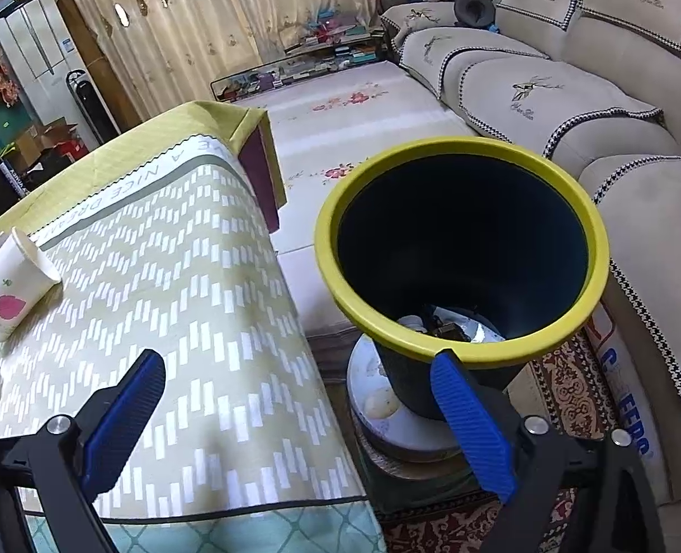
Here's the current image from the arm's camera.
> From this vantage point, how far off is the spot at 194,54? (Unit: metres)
I'd say 2.20 metres.
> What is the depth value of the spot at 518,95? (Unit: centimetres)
Somewhere near 84 centimetres.
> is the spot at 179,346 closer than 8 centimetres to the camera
no
